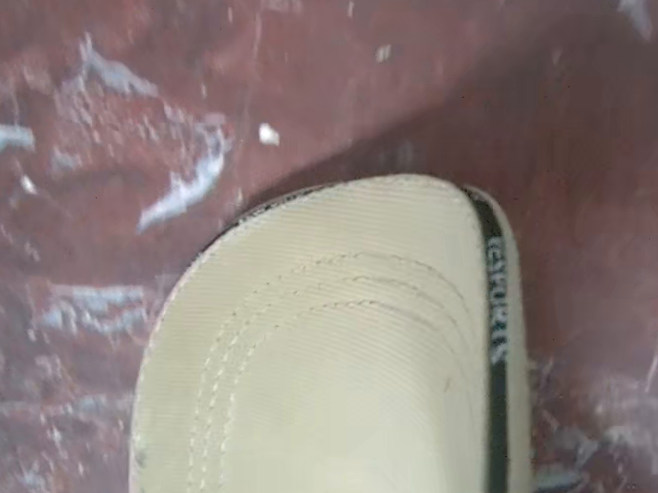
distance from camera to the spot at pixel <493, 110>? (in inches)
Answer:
6.4
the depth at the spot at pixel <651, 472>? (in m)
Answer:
0.166
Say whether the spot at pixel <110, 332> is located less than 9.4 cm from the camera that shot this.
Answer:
No.
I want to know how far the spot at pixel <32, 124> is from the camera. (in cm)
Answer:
21.3
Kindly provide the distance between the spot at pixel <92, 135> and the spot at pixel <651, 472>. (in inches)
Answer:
6.9
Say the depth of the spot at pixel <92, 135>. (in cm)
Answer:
20.7
